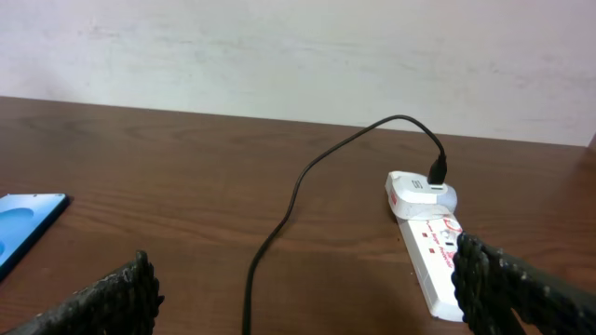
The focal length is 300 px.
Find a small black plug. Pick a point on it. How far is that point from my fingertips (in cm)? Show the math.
Where the fingertips would meet: pixel (294, 276), depth: about 9.5 cm
Small black plug: pixel (438, 172), depth: about 33.5 cm
Ahead = object depth - fingertip depth = 33.5 - 9.5 = 24.0 cm
Right of the fingertips: about 15.9 cm
Down from the fingertips: about -2.7 cm
Straight-line distance = sqrt(ahead^2 + right^2 + down^2) = sqrt(24.0^2 + 15.9^2 + (-2.7)^2) = 28.9 cm
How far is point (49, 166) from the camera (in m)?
0.427
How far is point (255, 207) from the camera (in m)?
0.380
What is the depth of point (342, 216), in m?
0.374
